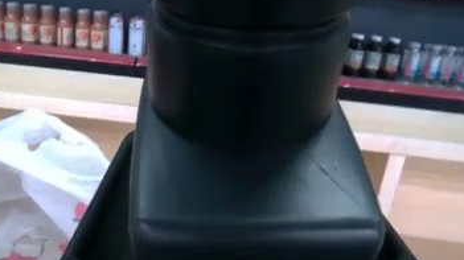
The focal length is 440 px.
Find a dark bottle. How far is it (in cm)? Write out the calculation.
Pixel: (387, 74)
Endpoints: (387, 80), (395, 37)
Size in the image = √((395 - 387)² + (80 - 37)²) = 44 px
Actual size ≈ 17.9 cm
Depth = focal length · actual size / size in the image = 440 · 17.9 / 44 = 179.0 cm
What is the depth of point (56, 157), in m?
0.430
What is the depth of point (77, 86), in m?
0.552
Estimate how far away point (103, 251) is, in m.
0.085
